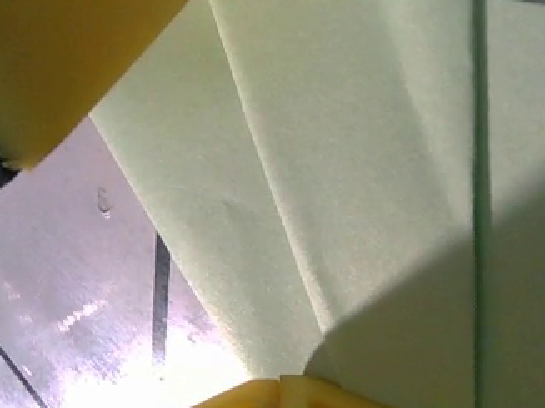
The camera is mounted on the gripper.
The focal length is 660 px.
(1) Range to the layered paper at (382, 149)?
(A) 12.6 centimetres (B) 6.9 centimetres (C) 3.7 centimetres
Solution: B
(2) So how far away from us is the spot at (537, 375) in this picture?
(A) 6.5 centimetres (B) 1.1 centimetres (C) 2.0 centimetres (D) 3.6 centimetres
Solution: A
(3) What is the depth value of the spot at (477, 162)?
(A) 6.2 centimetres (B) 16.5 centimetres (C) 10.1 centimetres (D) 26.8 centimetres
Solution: A
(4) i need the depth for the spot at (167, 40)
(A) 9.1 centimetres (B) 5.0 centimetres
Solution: A
